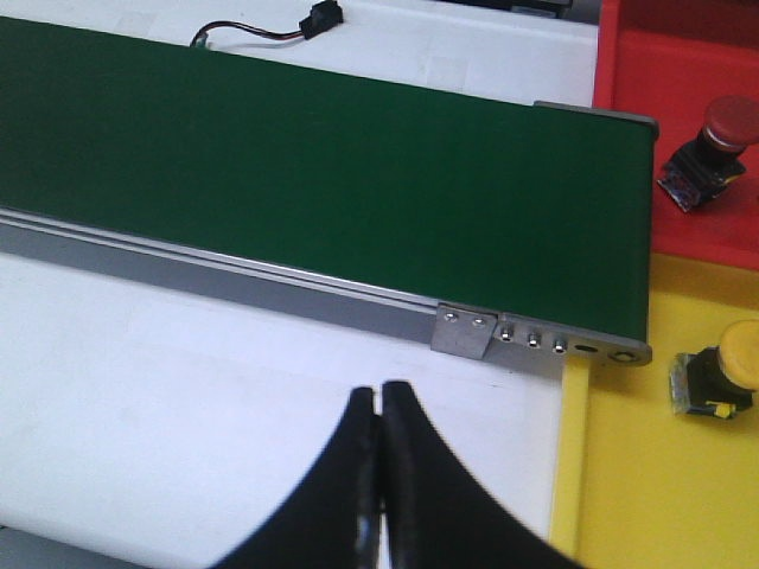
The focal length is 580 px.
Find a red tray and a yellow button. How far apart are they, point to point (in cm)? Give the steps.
Red tray: pixel (673, 53), depth ≈ 49.2 cm
Yellow button: pixel (739, 344), depth ≈ 29.7 cm
Gap in the image plane ≈ 22.9 cm
Depth gap = 49.2 - 29.7 = 19.5 cm
Distance = √(gap in the image plane² + depth gap²) = √(22.9² + 19.5²) = 30.1 cm
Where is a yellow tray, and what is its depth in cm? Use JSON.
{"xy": [657, 491], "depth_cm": 33.1}
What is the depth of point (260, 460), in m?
0.349
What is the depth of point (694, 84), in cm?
47.6
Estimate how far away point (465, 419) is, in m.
0.357
